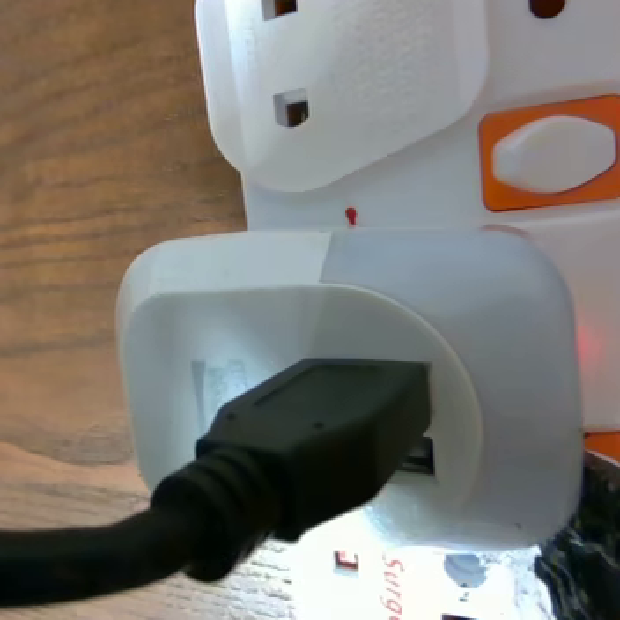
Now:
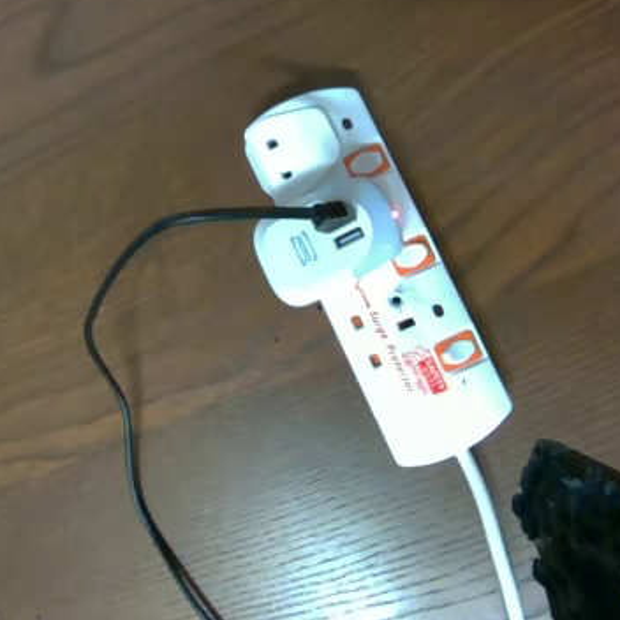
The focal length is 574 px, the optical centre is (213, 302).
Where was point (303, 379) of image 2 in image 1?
hidden
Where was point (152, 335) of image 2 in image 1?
out of view
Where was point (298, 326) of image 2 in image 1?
hidden
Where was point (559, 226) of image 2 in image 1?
out of view
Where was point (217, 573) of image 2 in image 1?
out of view
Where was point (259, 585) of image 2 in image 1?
out of view
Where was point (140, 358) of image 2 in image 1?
out of view
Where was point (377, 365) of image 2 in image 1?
out of view
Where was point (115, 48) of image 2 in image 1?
out of view
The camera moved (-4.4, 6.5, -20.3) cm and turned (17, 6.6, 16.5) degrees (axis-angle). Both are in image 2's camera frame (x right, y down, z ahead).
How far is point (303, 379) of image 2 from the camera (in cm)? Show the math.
In image 1: hidden, so can't triangulate
Depth by eye ≈ 33.9 cm
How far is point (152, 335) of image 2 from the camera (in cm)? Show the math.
In image 1: out of view, so can't triangulate
Depth by eye ≈ 37.0 cm
